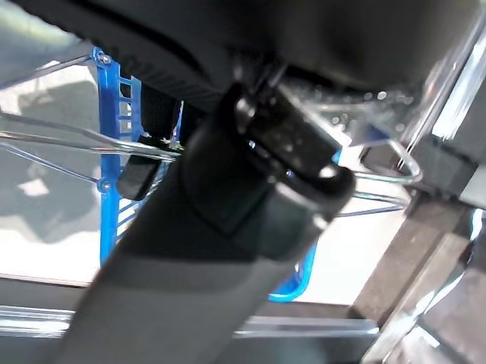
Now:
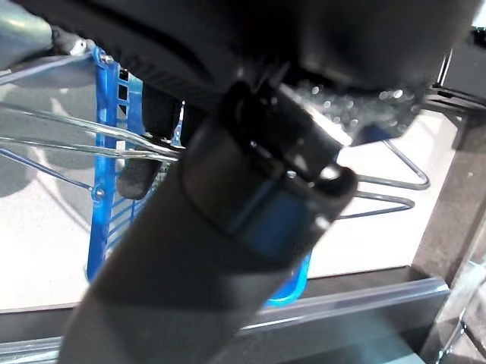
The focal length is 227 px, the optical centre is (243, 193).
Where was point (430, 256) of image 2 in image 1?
[369, 302]
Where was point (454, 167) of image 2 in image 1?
[402, 230]
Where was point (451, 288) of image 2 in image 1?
[380, 332]
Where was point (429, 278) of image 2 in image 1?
[363, 320]
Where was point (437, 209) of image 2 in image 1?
[382, 262]
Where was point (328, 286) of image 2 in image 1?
[278, 309]
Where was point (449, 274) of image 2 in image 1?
[381, 320]
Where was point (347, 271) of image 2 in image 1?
[297, 300]
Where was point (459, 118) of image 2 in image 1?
[414, 192]
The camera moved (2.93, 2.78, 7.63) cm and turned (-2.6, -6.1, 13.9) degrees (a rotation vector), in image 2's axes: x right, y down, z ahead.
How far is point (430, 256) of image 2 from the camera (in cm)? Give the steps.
Match in image 1: (369, 302)
Lens distortion: small
Without the rotation = (369, 302) rotated by (2.6, 6.1, -13.9) degrees = (423, 259)
Disparity in x = 423 - 430 = -7 px, too small to triangulate
Depth: about 81.3 cm
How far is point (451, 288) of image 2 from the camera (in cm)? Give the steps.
Match in image 1: (380, 332)
Lens distortion: small
Without the rotation = (380, 332) rotated by (2.6, 6.1, -13.9) degrees = (442, 287)
Disparity in x = 442 - 451 = -9 px, too small to triangulate
Depth: about 74.6 cm
